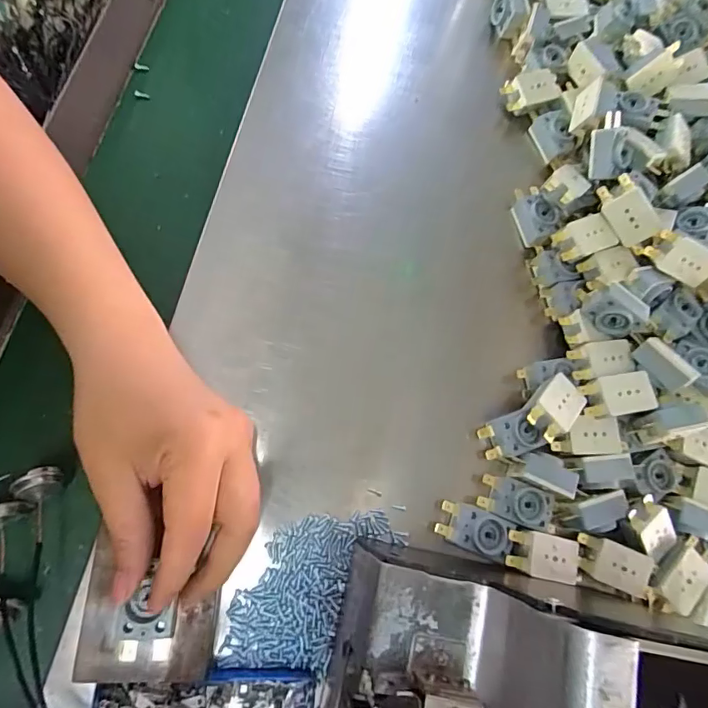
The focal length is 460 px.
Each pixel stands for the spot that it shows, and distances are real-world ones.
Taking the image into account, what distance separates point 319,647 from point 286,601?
1.25 inches

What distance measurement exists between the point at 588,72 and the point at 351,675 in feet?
1.534

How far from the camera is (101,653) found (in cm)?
23.3

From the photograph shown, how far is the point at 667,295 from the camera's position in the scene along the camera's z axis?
342 millimetres

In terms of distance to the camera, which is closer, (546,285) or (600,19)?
(546,285)

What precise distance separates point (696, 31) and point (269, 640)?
60.3 centimetres

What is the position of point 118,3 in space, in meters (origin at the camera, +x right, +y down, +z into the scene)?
(-0.206, -0.306, 0.406)

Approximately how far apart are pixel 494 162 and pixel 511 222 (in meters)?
0.057

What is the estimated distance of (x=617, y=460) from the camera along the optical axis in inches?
12.44

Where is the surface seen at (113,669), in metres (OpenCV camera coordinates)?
(-0.120, 0.158, 0.232)

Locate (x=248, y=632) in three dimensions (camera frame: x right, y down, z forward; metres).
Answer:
(-0.061, 0.162, 0.269)

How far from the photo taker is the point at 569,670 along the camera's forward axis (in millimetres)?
164

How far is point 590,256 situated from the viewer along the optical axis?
338mm

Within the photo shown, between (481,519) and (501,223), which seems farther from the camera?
(501,223)

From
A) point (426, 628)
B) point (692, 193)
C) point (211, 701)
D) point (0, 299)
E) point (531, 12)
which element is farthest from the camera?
point (531, 12)

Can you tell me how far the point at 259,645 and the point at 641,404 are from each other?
0.284 meters

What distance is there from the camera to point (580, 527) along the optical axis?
0.301 metres

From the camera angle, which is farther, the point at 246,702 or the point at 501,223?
the point at 501,223

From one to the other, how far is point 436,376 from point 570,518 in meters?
0.172

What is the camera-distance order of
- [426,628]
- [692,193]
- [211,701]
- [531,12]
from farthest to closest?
[531,12] → [692,193] → [211,701] → [426,628]

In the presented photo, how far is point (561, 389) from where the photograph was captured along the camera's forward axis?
305 millimetres

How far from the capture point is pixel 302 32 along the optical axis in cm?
39.8

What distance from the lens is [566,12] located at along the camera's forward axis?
423mm
